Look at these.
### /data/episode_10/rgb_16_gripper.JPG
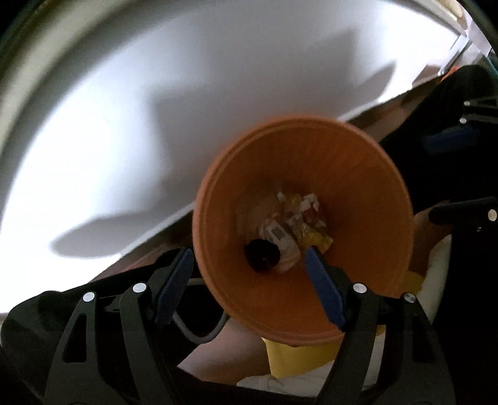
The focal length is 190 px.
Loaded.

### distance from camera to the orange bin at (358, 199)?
26.0 centimetres

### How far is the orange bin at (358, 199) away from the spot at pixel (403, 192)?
9.5 centimetres

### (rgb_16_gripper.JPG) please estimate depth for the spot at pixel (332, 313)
7.4 centimetres

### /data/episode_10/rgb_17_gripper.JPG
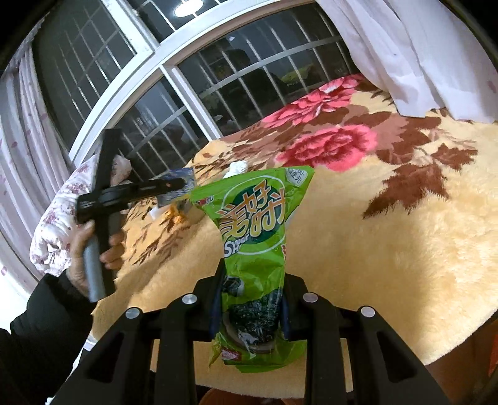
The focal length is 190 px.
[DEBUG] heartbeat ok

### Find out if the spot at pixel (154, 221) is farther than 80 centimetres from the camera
No

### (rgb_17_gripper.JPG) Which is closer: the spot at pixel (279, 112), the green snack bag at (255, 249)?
The green snack bag at (255, 249)

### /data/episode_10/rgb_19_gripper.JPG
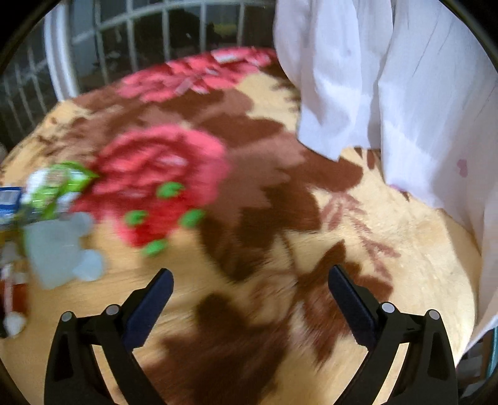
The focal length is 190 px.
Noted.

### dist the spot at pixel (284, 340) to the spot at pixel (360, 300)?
5.8 centimetres

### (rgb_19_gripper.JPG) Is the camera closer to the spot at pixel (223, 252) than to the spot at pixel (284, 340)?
No

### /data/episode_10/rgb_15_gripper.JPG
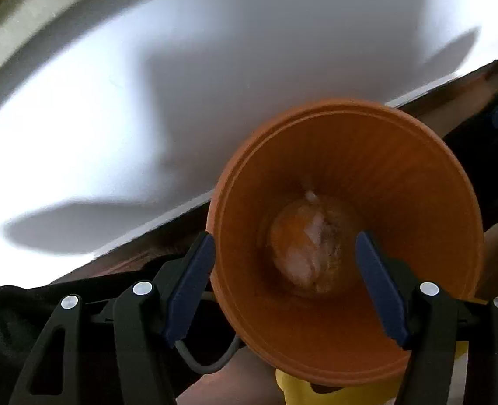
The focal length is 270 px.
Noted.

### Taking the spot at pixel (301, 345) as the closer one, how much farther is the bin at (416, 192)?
4.4 centimetres

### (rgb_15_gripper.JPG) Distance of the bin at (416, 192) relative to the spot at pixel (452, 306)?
23.8 centimetres

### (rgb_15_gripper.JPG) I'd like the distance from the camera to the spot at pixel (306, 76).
21.9 centimetres

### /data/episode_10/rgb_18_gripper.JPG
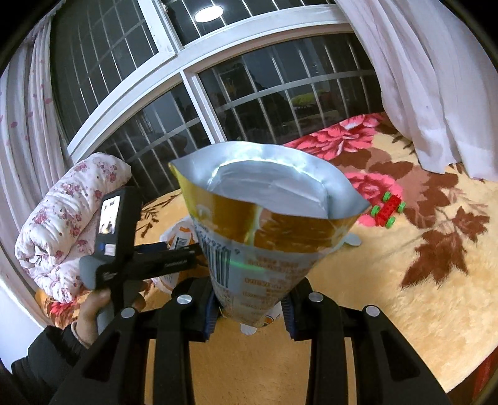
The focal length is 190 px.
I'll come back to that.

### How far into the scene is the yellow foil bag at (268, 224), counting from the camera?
4.5 centimetres

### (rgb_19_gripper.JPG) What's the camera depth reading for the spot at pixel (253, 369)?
8.6 centimetres

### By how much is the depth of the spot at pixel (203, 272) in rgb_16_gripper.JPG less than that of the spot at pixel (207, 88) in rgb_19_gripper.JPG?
12.5 centimetres

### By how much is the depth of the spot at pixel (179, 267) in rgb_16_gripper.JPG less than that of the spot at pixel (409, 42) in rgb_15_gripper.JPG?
13.0 centimetres

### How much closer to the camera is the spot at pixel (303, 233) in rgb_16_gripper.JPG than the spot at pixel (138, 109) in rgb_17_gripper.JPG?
34.5 centimetres

